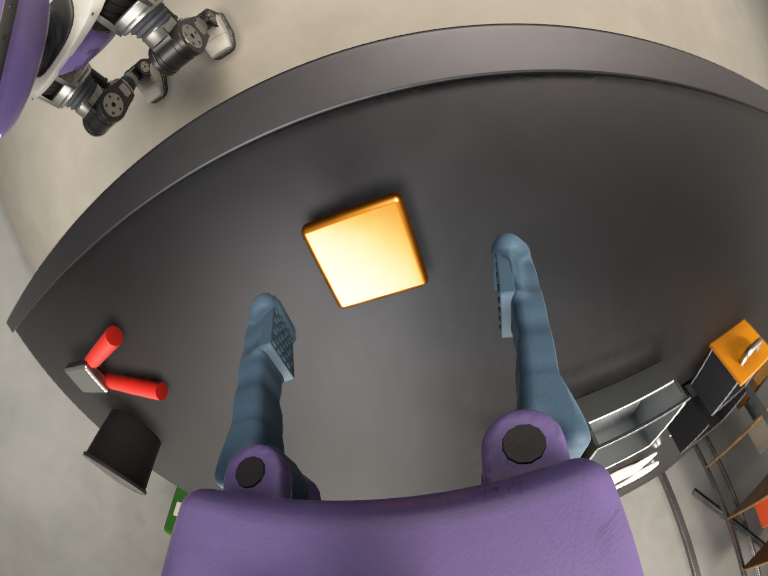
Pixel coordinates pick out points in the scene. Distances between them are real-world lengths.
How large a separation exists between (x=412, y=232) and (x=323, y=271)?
66mm

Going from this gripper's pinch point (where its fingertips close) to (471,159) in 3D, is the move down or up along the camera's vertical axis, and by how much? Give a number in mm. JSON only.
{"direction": "up", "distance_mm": 82}

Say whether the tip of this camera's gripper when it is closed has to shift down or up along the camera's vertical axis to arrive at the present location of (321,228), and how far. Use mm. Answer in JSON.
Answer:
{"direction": "up", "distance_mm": 38}

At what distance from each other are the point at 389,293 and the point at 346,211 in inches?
2.59

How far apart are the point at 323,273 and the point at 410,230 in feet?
0.217

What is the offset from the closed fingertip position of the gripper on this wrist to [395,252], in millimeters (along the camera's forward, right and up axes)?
(52, 7, 23)

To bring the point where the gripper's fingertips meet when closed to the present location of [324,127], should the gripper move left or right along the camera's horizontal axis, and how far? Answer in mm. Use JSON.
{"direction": "left", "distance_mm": 37}

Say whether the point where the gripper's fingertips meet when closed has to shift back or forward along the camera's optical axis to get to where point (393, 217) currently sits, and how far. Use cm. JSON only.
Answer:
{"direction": "forward", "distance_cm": 3.9}

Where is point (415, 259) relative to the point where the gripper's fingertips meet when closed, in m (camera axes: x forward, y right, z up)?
(0.055, 0.020, 0.019)

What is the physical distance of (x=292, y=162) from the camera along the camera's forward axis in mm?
167

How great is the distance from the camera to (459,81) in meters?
0.139

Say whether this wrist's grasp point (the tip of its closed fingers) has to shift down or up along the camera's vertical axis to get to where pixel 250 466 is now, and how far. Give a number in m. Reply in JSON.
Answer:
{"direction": "down", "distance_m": 0.045}

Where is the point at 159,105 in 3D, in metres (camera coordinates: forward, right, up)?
(0.752, -0.900, 0.732)

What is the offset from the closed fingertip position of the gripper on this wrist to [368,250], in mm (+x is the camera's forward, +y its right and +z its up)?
(51, -11, 25)

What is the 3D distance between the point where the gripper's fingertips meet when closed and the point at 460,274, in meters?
0.097

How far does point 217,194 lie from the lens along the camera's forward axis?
0.176 m

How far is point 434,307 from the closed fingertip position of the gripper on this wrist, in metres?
0.104

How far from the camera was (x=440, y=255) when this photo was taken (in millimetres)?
205

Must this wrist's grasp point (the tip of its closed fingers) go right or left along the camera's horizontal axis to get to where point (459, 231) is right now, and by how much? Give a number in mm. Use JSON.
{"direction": "right", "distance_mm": 52}

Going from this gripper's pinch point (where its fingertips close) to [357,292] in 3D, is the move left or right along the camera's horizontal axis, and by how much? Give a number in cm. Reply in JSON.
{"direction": "left", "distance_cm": 1.9}
